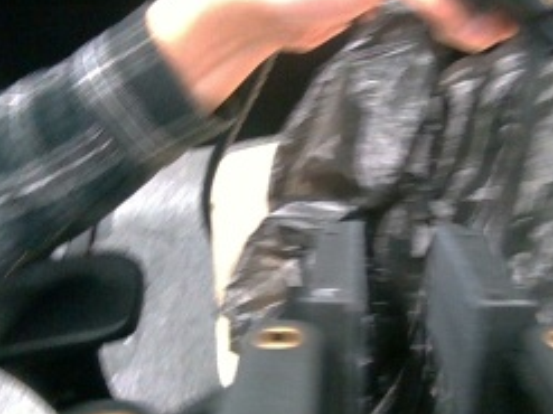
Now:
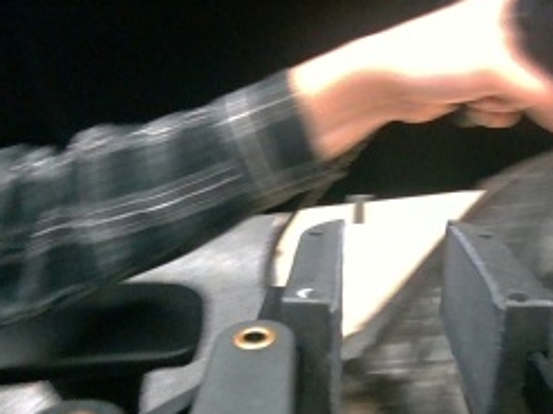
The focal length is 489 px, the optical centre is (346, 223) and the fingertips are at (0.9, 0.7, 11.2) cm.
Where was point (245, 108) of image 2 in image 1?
[97, 63]
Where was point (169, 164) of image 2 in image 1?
[30, 138]
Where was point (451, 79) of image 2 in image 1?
out of view
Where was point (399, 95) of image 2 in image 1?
[273, 23]
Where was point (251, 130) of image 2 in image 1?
[110, 89]
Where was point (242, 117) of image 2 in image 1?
[97, 74]
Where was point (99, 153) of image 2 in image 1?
out of view
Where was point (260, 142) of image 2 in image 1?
[122, 101]
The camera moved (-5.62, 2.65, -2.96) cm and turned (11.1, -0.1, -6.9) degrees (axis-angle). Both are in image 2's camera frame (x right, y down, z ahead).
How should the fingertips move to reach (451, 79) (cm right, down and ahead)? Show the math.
In image 1: out of view, so can't triangulate
Estimated depth ≈ 26.9 cm
Right of the camera = (x − centre x) × depth ÷ focal length = (451 − 346) × 26.9 ÷ 489 = 5.8 cm
Down from the camera = (y − centre y) × depth ÷ focal length = (79 − 223) × 26.9 ÷ 489 = -7.9 cm
Offset = (right, down, depth) − fingertips = (5.8, -7.9, 26.9) − (0.9, 0.7, 11.2) = (4.9, -8.6, 15.7) cm
If I closed now, would that point be between the fingertips? no
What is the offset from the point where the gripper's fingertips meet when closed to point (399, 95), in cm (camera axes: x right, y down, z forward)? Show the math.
In image 1: (273, 23)
Lens distortion: small
Corrected for the turn = (273, 23) rotated by (-11.1, 0.1, 6.9) degrees = (296, 120)
Shift in x = 296 − 399 = -103 px
Pixels from centre = 296 − 346 = -50 px
Depth = (focal length × move right − pixels from centre × move ahead) ÷ shift = (489 × (-5.62) − (-50) × (-2.96)) ÷ (-103) = (-2748.18 − 148) ÷ (-103) = -2896.18 ÷ (-103) = 28.1 cm
Right of the camera = (x − centre x) × depth ÷ focal length = (399 − 346) × 28.1 ÷ 489 = 3.0 cm
Down from the camera = (y − centre y) × depth ÷ focal length = (95 − 223) × 28.1 ÷ 489 = -7.4 cm
Offset = (right, down, depth) − fingertips = (3.0, -7.4, 28.1) − (0.9, 0.7, 11.2) = (2.1, -8.1, 16.9) cm
If I closed now, would that point be between the fingertips? no
